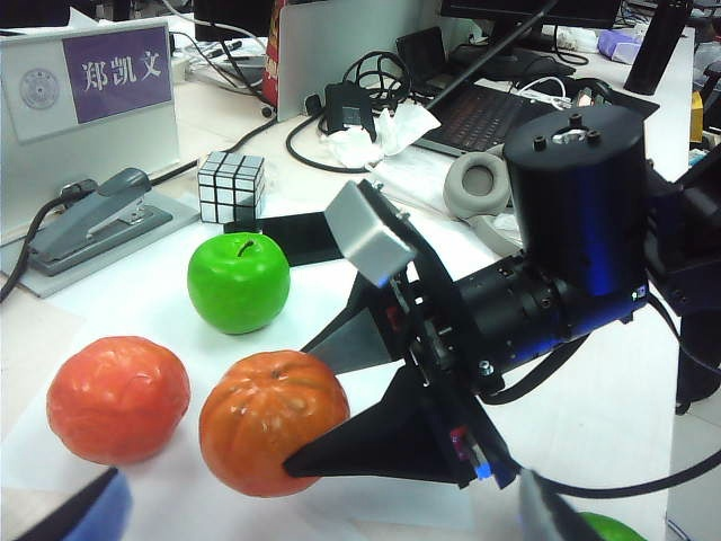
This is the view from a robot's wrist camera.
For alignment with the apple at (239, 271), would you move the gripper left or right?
left
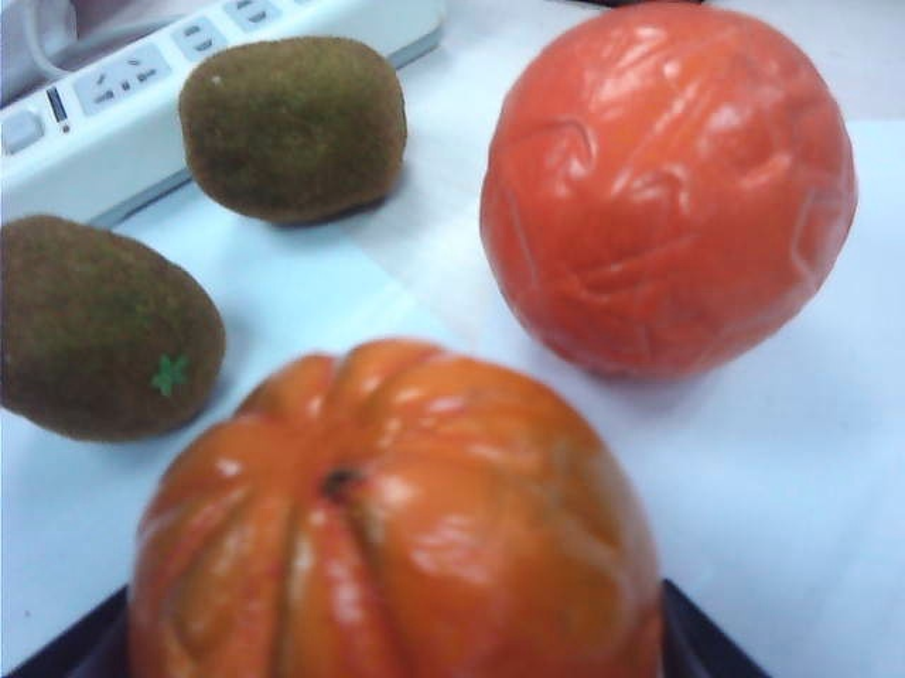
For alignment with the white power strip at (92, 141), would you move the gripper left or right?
left
